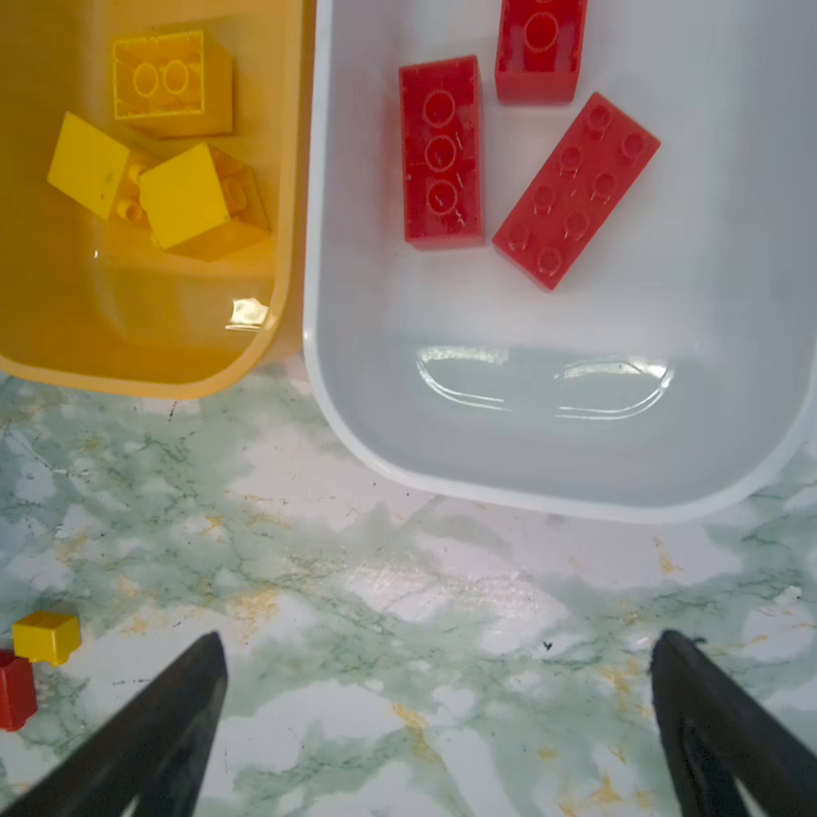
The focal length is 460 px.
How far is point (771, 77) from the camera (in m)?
0.17
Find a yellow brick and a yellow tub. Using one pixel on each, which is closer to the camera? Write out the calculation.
Yellow brick: at (175, 69), depth ≈ 20.2 cm
Yellow tub: at (84, 310), depth ≈ 23.8 cm
Comparison: 20.2 < 23.8
Closer: yellow brick
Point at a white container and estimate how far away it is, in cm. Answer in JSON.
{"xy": [625, 398], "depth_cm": 20.0}
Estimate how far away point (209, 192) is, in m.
0.19
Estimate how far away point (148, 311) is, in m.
0.24
